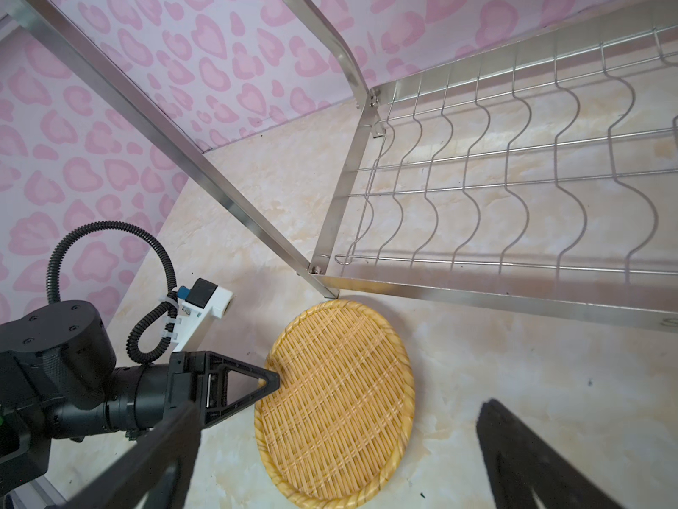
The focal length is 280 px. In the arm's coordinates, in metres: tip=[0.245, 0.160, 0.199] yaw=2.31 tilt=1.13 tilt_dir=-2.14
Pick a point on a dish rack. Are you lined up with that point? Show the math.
Dish rack: at (546, 188)
Going straight down, the gripper lands at: (450, 447)
Gap right in the image ~ 0.142 m
Gap up in the image ~ 0.211 m
Image right, in the arm's axes = (cos(yaw), sin(yaw)) = (cos(2.31), sin(2.31)) = (-0.674, 0.739)
Image up, in the arm's axes = (-sin(yaw), cos(yaw)) = (-0.739, -0.674)
Move = gap right * image right + gap up * image up = 0.142 * (-0.674, 0.739) + 0.211 * (-0.739, -0.674) = (-0.252, -0.037) m
Goal = tip + move = (0.245, 0.160) + (-0.252, -0.037) = (-0.007, 0.123) m
Length of the move = sqrt((-0.252)**2 + (-0.037)**2) = 0.255 m
Lined up (within 0.02 m)? 0.255 >= 0.02, so no
